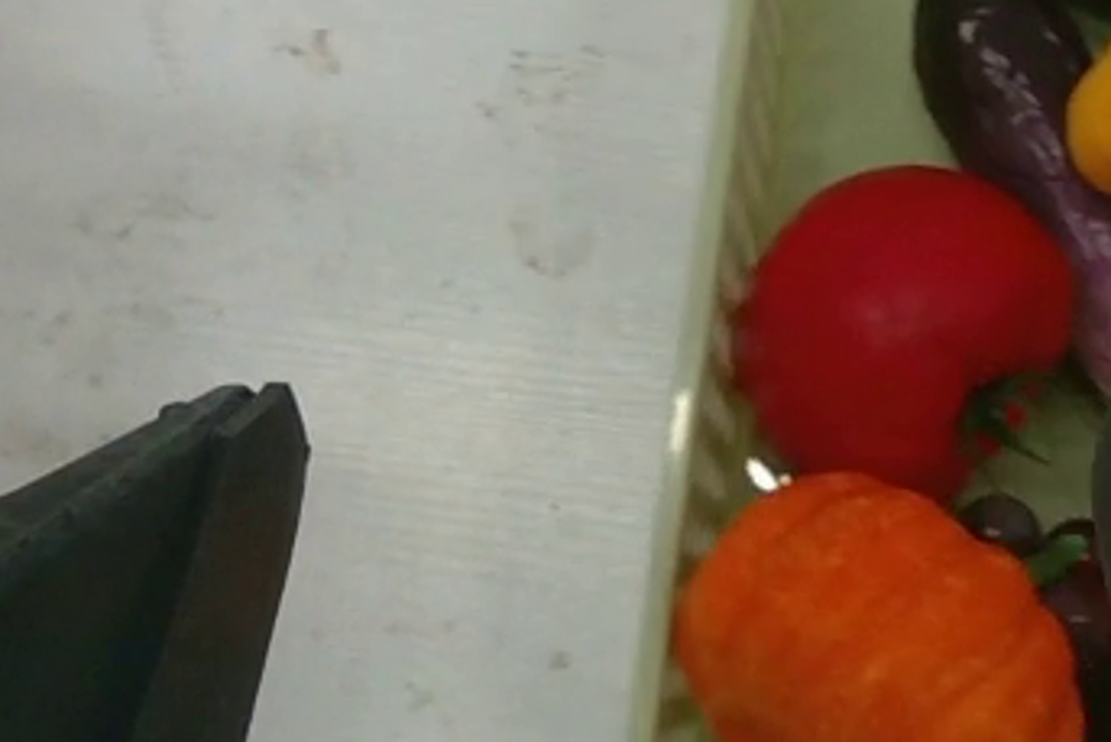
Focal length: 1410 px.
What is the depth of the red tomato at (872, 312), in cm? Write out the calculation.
Real span ≈ 5.8 cm
Opposite edges: (774, 238), (983, 397)
Apparent span = sqrt((983 - 774)^2 + (397 - 238)^2) = 263 px
Depth = focal length * real span / apparent span = 1410 * 5.8 / 263 = 31.1 cm
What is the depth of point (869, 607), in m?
0.253
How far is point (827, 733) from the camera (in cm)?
24.6
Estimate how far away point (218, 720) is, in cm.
12.7
